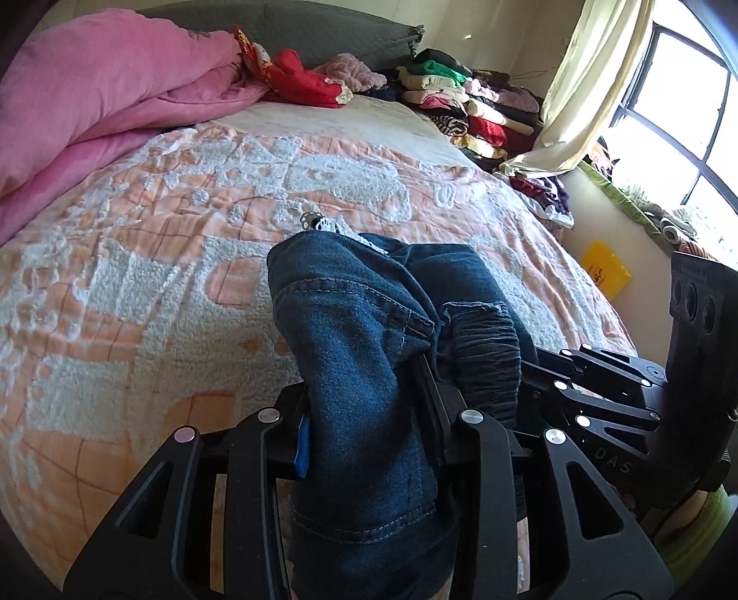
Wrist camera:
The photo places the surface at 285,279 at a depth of 0.12 m.
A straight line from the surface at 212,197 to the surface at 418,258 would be 0.24 m long.
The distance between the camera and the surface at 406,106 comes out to 1.45 m.
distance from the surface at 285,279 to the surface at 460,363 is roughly 0.08 m
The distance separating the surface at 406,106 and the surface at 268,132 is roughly 1.31 m.
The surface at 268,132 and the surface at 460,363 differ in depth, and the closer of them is the surface at 460,363.
